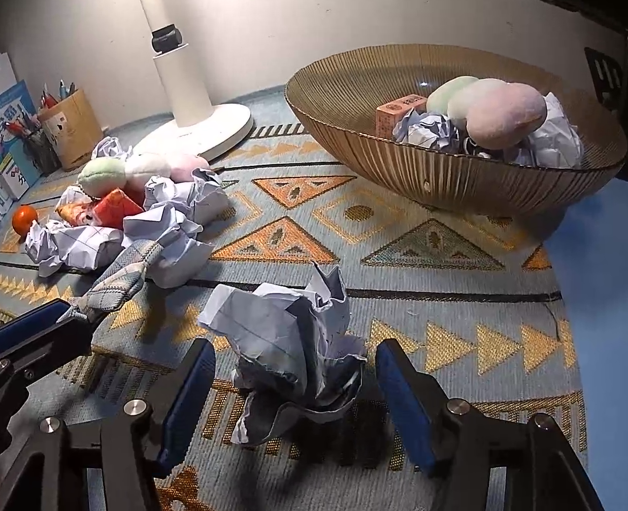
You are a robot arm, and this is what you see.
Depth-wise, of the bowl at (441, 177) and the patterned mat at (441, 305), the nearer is the bowl.
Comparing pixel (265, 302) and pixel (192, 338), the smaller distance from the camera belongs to pixel (265, 302).
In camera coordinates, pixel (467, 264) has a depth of 168 mm.
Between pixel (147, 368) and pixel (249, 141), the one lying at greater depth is pixel (249, 141).
